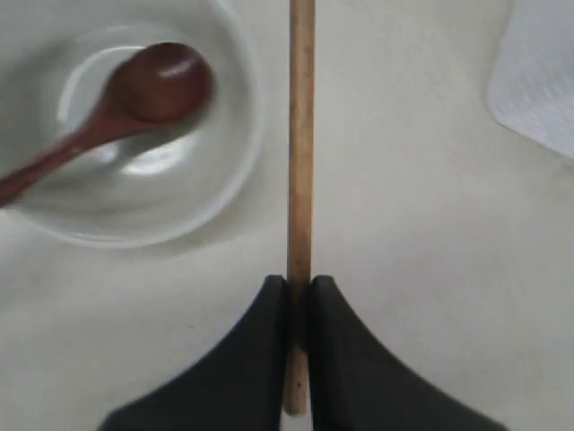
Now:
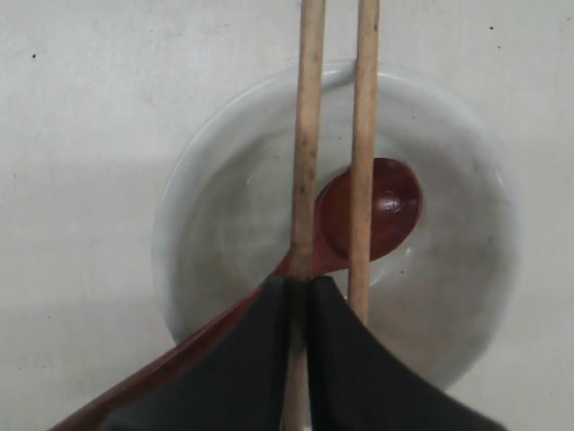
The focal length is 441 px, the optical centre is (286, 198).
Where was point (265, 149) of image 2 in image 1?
[74, 52]
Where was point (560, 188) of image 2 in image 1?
[356, 42]
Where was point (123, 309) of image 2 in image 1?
out of view
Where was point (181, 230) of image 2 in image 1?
out of view
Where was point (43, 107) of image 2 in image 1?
out of view
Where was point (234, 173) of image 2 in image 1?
[50, 75]
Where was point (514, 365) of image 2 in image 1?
[367, 211]
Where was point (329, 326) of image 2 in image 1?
on the gripper
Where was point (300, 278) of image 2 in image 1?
on the gripper
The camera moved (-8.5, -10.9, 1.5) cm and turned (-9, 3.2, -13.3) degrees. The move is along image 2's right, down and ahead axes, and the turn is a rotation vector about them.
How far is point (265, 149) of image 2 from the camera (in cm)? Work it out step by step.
Match in image 1: (74, 52)
Lens distortion: small
Without the rotation = (74, 52) rotated by (9, -3.2, 13.3) degrees = (77, -89)
Parallax in y = -89 − 149 = -238 px
Pixels from centre = -89 − 198 = -287 px
Depth = (focal length × move down − pixels from centre × move ahead) ÷ parallax = (441 × (-10.9) − (-287) × 1.5) ÷ (-238) = (-4806.9 − (-430.5)) ÷ (-238) = -4376.4 ÷ (-238) = 18.4 cm
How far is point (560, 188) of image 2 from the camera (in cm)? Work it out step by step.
Match in image 1: (356, 42)
Lens distortion: small
Without the rotation = (356, 42) rotated by (9, -3.2, 13.3) degrees = (379, -19)
Parallax in y = -19 − 188 = -207 px
Pixels from centre = -19 − 198 = -217 px
Depth = (focal length × move down − pixels from centre × move ahead) ÷ parallax = (441 × (-10.9) − (-217) × 1.5) ÷ (-207) = (-4806.9 − (-325.5)) ÷ (-207) = -4481.4 ÷ (-207) = 21.6 cm
